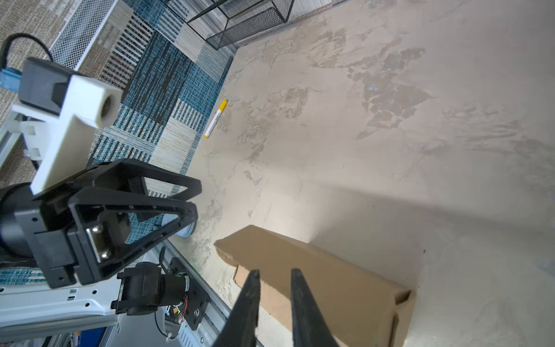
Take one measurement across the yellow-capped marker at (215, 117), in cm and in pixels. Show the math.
Physical size ≈ 14.1 cm
Edge pixels: (205, 137), (225, 100)
Apparent size = √((225 − 205)² + (137 − 100)²) = 42 px
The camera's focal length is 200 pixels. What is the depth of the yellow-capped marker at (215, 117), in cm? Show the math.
Distance = focal length × physical size / apparent size = 200 × 14.1 / 42 = 67.1 cm
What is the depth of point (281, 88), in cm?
52.8
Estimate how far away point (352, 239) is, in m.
0.302
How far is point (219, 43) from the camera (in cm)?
66.3
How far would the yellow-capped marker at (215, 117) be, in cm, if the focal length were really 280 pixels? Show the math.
Distance = focal length × physical size / apparent size = 280 × 14.1 / 42 = 94.0 cm
